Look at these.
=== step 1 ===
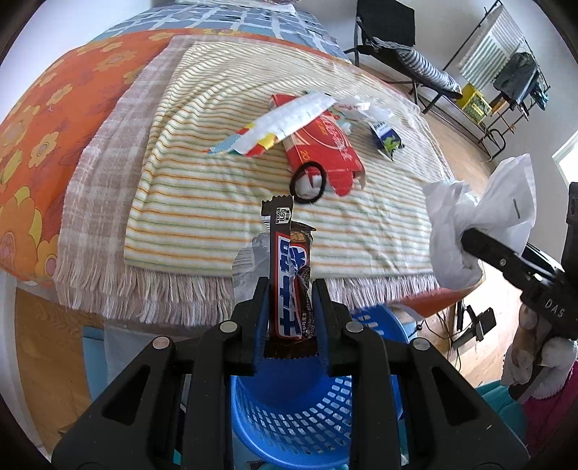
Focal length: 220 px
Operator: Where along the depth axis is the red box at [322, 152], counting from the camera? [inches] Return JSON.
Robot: {"value_in": 8.8}
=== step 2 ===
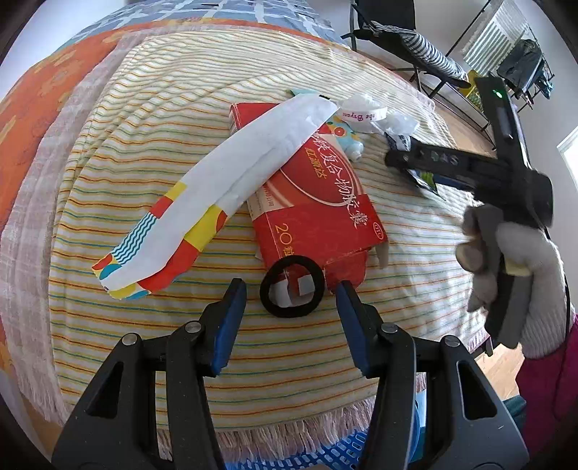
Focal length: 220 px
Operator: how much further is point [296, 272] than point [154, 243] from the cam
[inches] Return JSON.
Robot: {"value_in": 1.1}
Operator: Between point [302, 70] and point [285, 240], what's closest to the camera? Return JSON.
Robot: {"value": "point [285, 240]"}
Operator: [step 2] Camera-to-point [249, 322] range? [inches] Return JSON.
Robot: {"value_in": 4.6}
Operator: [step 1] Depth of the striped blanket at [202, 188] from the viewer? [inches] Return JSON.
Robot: {"value_in": 7.4}
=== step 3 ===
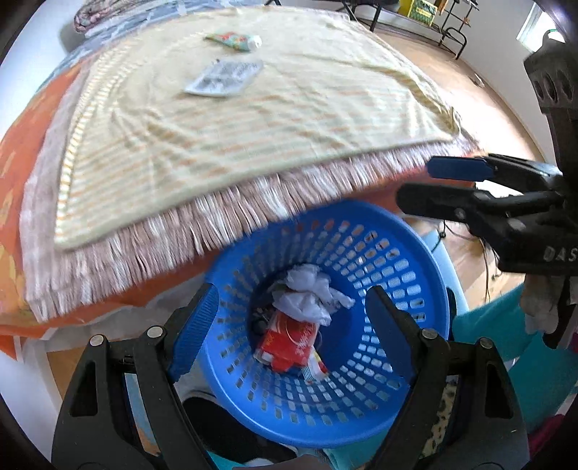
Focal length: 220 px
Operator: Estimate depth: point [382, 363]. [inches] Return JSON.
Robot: {"value_in": 9.4}
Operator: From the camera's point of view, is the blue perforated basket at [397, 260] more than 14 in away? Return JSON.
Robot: {"value": false}
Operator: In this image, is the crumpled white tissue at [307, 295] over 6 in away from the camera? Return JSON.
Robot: {"value": true}
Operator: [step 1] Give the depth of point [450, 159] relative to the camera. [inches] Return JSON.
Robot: {"value_in": 47.3}
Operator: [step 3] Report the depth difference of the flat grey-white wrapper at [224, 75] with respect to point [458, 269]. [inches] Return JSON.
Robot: {"value_in": -11.6}
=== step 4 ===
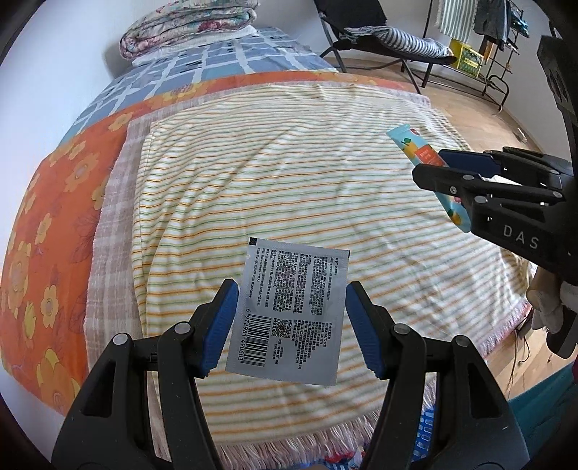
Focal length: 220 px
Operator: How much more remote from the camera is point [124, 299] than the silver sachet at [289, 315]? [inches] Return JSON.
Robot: {"value_in": 2.0}
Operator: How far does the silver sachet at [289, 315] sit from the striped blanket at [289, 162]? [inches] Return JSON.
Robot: {"value_in": 7.2}
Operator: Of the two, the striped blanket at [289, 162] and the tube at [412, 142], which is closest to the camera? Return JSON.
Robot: {"value": "tube"}
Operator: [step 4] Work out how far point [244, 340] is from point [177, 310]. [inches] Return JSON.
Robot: {"value_in": 3.6}
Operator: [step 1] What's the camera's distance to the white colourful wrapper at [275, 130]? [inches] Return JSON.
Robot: {"value_in": 7.8}
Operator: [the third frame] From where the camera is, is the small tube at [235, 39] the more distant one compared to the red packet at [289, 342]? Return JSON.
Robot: {"value": false}
